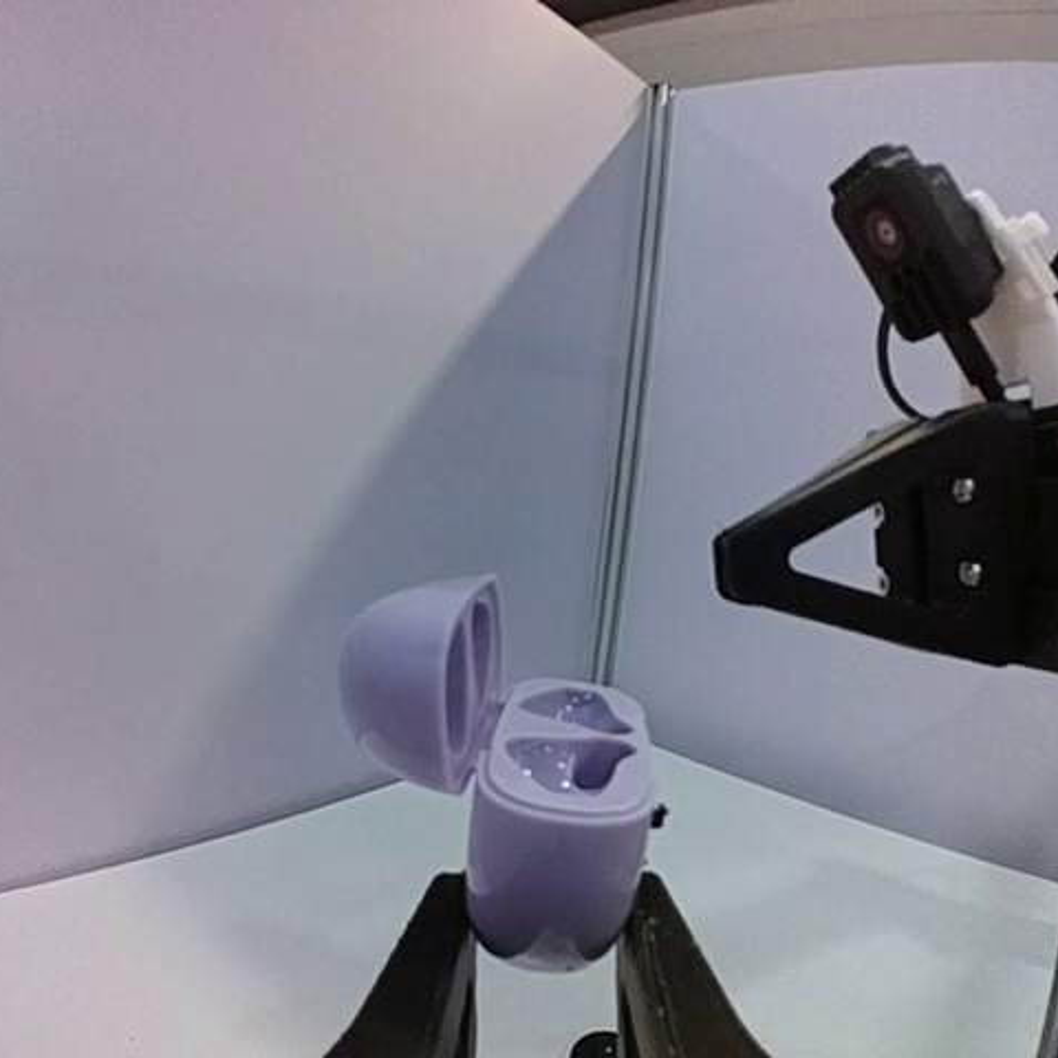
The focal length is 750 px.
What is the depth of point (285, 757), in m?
0.699
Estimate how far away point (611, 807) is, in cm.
7.5
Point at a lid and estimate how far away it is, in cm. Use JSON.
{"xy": [419, 666], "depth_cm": 7.9}
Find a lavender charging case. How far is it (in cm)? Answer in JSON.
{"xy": [556, 750], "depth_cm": 8.6}
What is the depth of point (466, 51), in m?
0.712
